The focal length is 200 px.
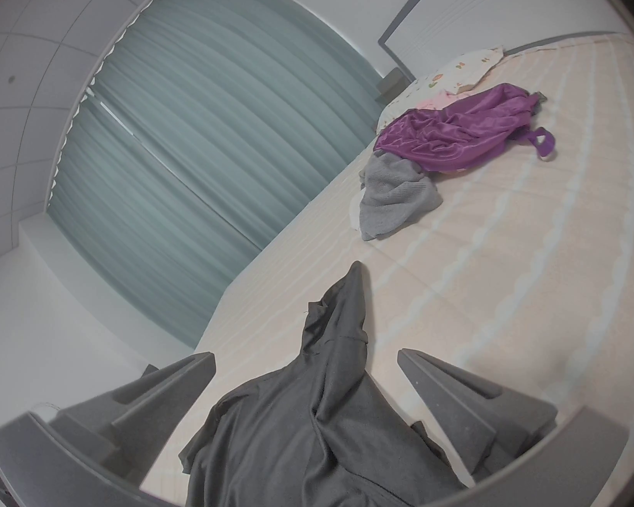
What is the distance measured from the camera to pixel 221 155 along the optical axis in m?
1.339

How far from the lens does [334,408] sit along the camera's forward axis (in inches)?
6.34

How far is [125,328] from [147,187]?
1535 mm

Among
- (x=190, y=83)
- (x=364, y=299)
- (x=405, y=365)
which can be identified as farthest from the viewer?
(x=190, y=83)

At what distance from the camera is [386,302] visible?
245 millimetres

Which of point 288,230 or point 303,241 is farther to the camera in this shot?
point 288,230

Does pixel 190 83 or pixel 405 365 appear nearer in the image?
pixel 405 365

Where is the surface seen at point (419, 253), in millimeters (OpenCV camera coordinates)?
(138, 0, 255)

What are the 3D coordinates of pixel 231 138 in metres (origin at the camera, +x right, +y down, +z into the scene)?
(-0.629, -0.866, 1.299)

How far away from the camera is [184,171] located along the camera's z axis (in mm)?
1338

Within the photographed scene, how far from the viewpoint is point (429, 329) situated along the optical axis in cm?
17.7

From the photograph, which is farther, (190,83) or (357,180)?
(190,83)

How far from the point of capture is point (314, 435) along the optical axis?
16.0 centimetres

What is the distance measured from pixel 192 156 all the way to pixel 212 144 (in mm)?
191

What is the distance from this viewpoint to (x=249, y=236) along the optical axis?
5.317ft

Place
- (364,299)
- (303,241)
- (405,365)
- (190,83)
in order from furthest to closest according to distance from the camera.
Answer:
1. (190,83)
2. (303,241)
3. (364,299)
4. (405,365)

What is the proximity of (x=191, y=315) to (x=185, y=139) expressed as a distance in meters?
1.744

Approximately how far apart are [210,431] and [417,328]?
392 mm

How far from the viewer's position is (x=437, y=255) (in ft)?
0.760

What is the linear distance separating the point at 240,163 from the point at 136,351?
2174 millimetres

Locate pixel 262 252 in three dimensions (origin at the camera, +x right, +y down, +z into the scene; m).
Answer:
(-0.346, -0.005, 1.254)

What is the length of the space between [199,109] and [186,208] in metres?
0.808

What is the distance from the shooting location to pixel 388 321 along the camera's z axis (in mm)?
221
